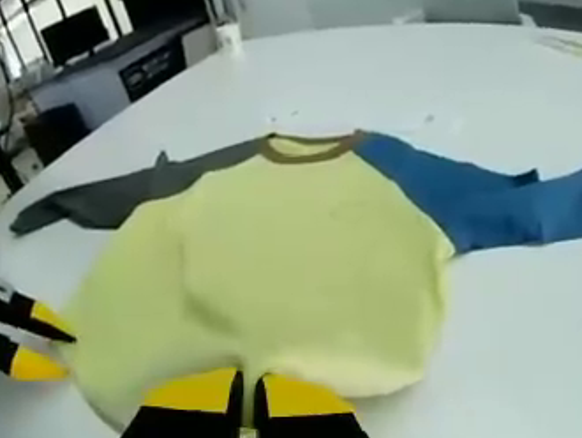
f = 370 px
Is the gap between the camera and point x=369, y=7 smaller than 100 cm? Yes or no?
No.

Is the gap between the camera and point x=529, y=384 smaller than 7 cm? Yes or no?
No.

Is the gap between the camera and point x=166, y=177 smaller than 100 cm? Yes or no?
Yes.

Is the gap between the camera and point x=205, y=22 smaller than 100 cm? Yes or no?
No.

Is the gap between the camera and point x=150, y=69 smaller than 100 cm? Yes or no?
No.

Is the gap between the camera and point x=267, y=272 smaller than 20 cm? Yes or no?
No.

